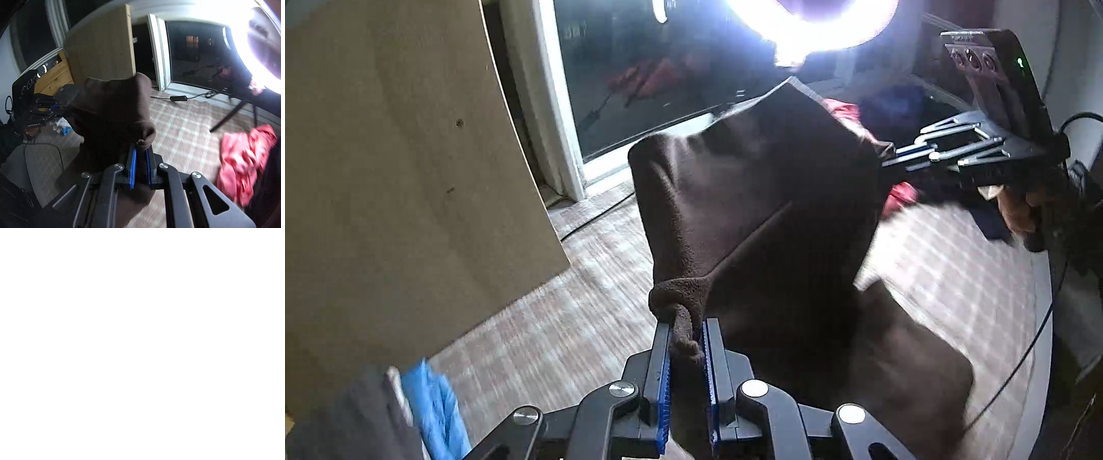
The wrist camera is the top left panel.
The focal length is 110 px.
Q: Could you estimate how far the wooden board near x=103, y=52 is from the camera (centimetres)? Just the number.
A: 40.6
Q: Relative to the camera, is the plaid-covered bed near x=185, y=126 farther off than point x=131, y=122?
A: Yep
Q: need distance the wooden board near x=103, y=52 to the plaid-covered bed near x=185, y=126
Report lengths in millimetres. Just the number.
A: 455
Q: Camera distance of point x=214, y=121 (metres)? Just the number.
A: 0.307
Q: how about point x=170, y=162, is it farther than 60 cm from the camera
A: Nope
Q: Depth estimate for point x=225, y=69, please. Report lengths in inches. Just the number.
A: 12.2
